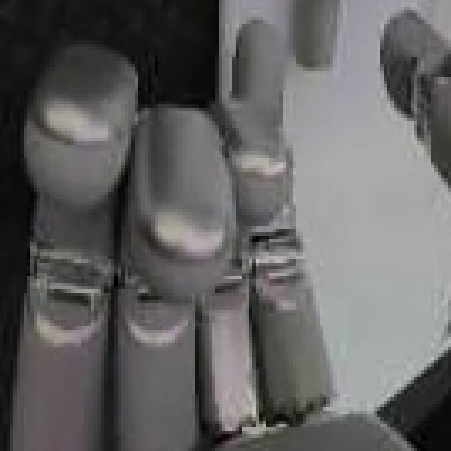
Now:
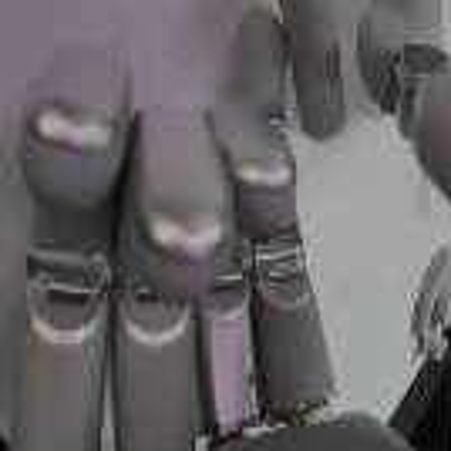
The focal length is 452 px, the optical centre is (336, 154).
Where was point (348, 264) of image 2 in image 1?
[437, 188]
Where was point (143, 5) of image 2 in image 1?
out of view
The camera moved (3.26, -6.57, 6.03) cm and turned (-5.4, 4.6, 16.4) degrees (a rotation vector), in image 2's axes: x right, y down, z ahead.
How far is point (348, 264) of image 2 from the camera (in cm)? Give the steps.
Match in image 1: (437, 188)
Lens distortion: too large to triangulate
Estimated depth ≈ 21.4 cm
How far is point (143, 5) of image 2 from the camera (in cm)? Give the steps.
Match in image 1: out of view, so can't triangulate
Estimated depth ≈ 10.1 cm
